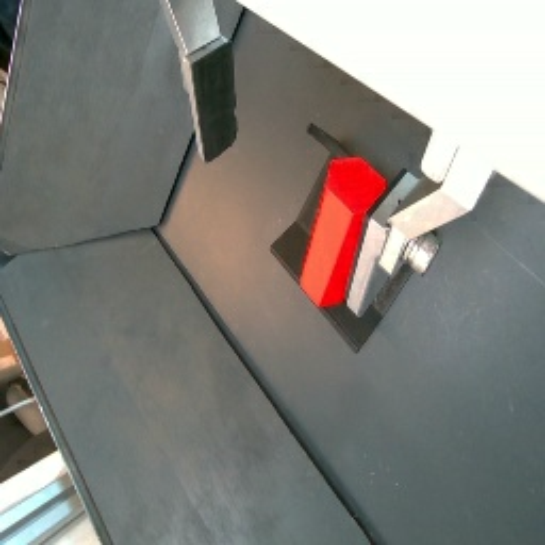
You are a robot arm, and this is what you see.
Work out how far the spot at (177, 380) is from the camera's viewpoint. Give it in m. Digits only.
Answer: 0.406
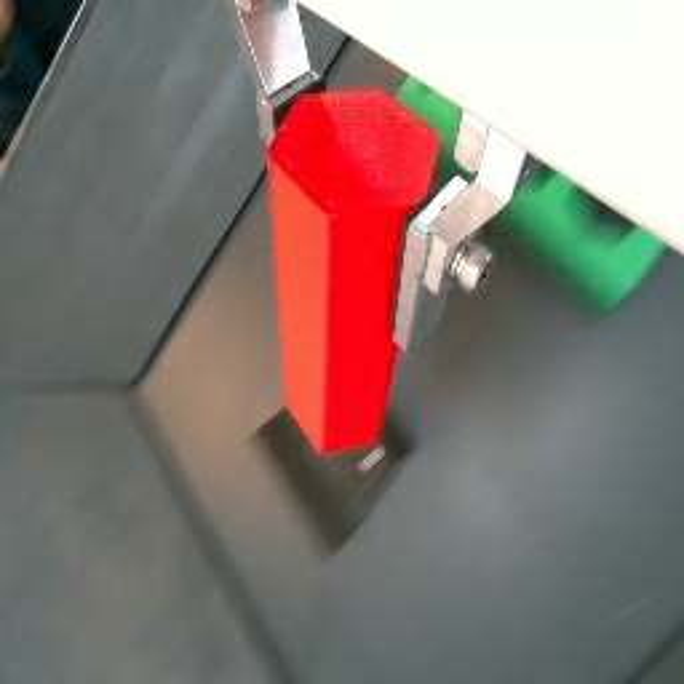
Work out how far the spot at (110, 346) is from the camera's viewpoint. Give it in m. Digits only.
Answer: 0.513
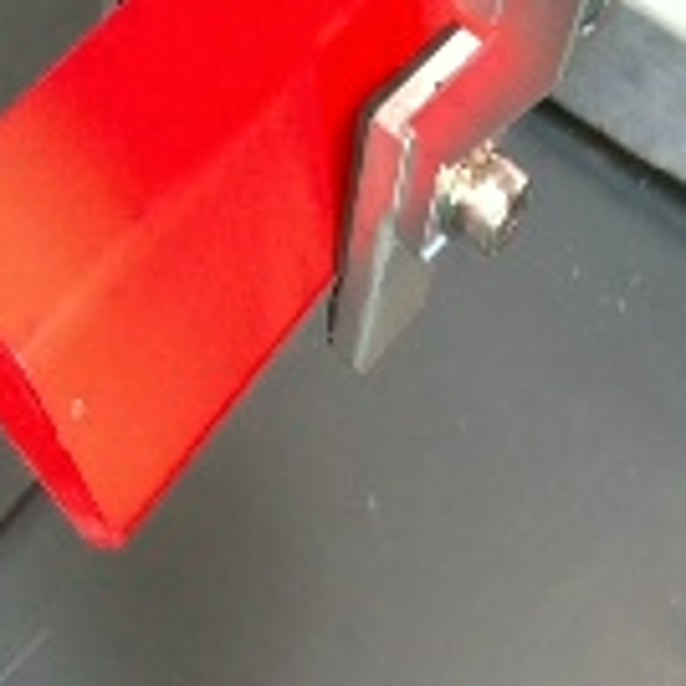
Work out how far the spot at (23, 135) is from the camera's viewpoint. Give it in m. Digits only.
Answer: 0.111
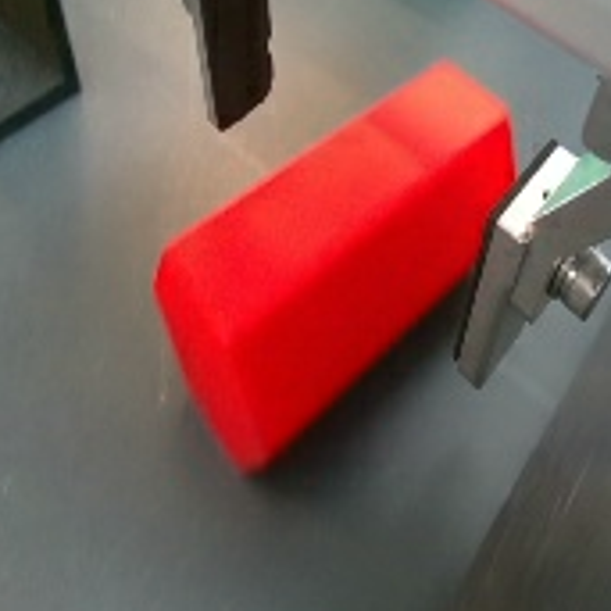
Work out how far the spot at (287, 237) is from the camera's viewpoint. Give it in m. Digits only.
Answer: 0.132
